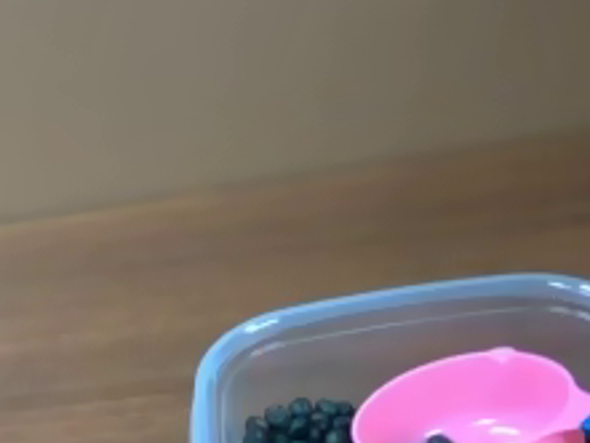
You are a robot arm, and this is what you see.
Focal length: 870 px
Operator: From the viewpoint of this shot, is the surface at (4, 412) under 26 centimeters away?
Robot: No.
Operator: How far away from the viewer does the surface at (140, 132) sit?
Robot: Approx. 61.0 centimeters.
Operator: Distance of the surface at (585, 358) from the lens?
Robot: Approx. 33.3 centimeters.
